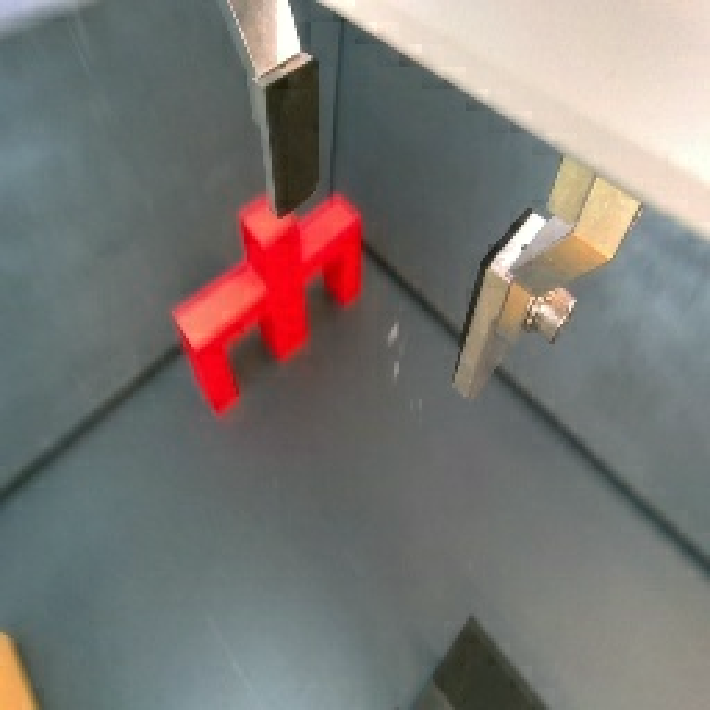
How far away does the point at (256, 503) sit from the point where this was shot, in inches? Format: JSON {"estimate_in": 12.4}
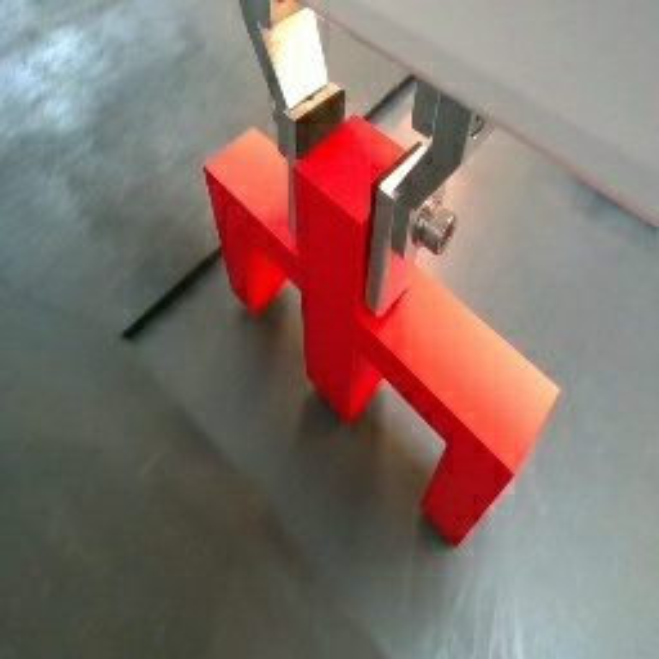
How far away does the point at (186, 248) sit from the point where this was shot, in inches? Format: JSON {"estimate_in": 9.6}
